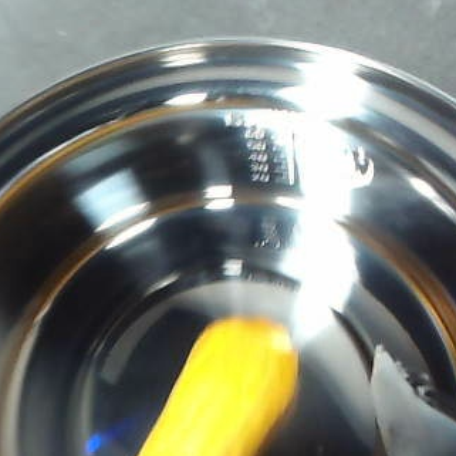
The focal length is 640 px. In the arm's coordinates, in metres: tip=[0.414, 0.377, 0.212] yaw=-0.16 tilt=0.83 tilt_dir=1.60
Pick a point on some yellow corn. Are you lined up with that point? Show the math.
Yellow corn: at (233, 392)
Spot straight below the gripper: (211, 453)
Offset right in the image ≈ 0.009 m
Offset up in the image ≈ 0.021 m
Image right, in the arm's axes = (cos(yaw), sin(yaw)) = (cos(-0.16), sin(-0.16)) = (0.987, -0.159)
Image up, in the arm's axes = (-sin(yaw), cos(yaw)) = (0.159, 0.987)
Move = offset right × image right + offset up × image up = 0.009 × (0.987, -0.159) + 0.021 × (0.159, 0.987) = (0.012, 0.019) m
Target = tip + move = (0.414, 0.377) + (0.012, 0.019) = (0.426, 0.396) m
Distance to move = √(0.012² + 0.019²) = 0.022 m
Lined up (within 0.02 m)? 0.022 ≥ 0.02, so no
